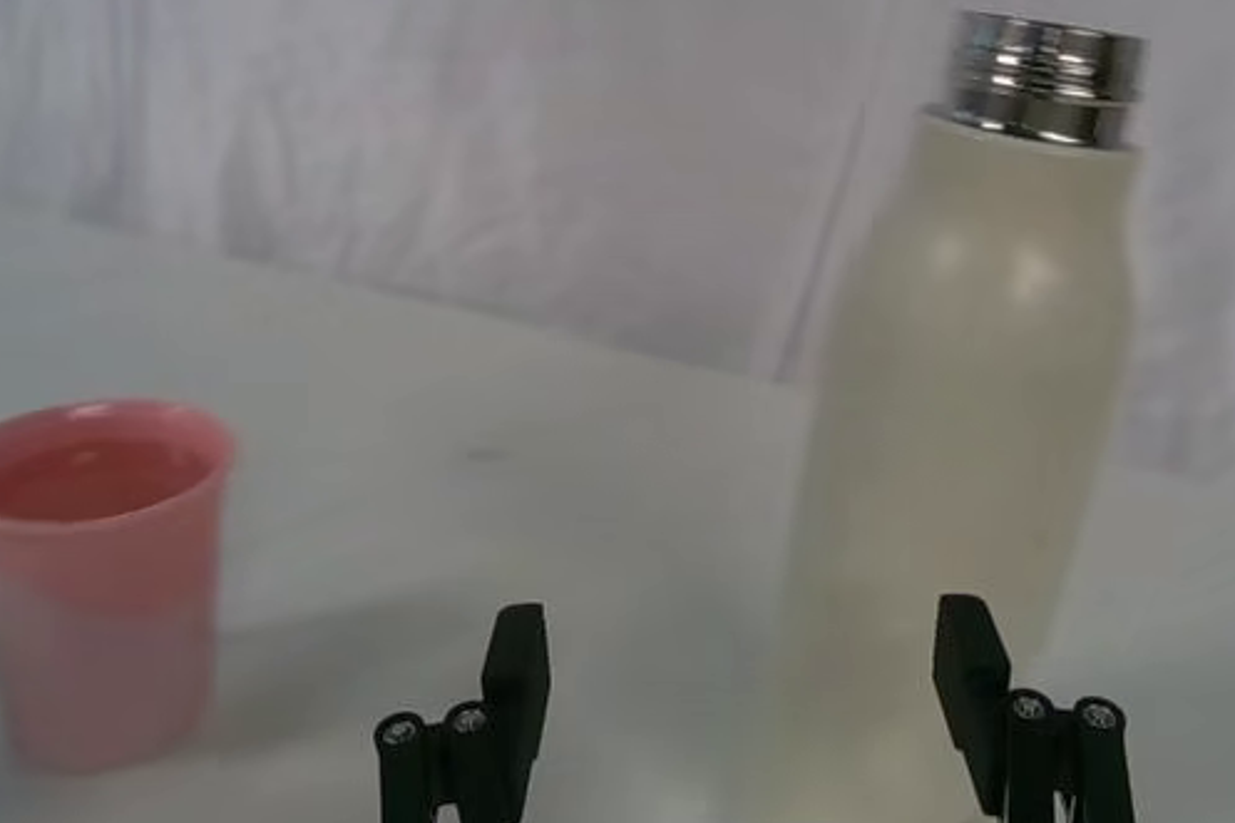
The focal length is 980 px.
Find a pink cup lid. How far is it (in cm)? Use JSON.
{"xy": [90, 578], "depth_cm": 23.8}
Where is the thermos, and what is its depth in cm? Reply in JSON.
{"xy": [970, 451], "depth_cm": 20.3}
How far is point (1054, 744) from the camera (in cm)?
14.6
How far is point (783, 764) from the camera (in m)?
0.259
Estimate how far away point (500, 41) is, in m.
0.632
